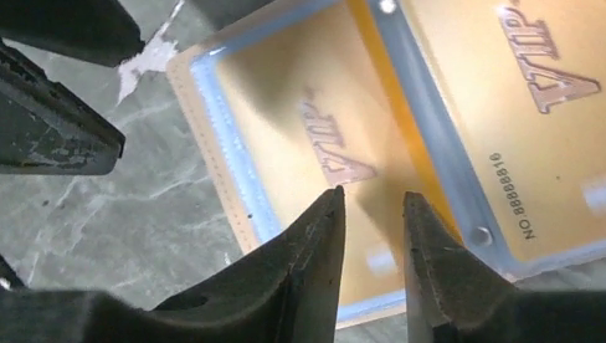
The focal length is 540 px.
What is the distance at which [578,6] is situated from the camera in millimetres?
124

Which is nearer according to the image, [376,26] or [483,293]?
[483,293]

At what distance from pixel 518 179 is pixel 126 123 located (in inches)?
5.63

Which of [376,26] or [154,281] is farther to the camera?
[154,281]

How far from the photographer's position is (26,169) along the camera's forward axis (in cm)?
13.1

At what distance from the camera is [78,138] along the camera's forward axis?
0.414 feet

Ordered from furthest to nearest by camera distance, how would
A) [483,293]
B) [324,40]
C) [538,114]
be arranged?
[324,40]
[538,114]
[483,293]

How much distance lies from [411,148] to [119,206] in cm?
12.4

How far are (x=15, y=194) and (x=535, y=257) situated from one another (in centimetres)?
21.1

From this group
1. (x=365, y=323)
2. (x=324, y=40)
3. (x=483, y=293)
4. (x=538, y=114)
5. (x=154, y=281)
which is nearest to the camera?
(x=483, y=293)

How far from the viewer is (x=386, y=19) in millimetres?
147

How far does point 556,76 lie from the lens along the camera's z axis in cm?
12.9

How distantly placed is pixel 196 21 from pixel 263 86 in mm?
37

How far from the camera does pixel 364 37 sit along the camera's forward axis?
151mm

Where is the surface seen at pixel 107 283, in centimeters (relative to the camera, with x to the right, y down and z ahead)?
(-7.7, 4.4, 23.5)

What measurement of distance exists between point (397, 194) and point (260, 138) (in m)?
0.05

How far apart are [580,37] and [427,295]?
87mm

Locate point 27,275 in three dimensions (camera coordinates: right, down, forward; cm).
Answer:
(-11.6, 4.4, 25.6)

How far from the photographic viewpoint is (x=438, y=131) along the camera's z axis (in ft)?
0.48

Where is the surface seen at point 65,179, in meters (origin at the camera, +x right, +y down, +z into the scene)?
(-0.093, 0.003, 0.232)

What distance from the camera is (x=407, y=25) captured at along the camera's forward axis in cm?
14.4

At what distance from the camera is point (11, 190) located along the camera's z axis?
0.25 meters

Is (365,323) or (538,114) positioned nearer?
(538,114)
